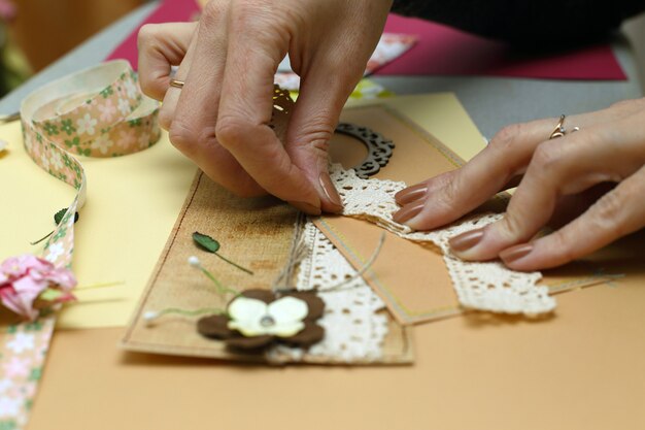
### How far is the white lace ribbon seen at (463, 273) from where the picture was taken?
37.1cm

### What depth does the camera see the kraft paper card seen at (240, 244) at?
39.1cm

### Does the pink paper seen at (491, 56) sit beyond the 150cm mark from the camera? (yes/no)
no

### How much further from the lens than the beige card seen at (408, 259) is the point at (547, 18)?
20.6cm

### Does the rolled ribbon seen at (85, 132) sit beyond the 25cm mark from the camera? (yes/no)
yes

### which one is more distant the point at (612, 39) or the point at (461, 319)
the point at (612, 39)

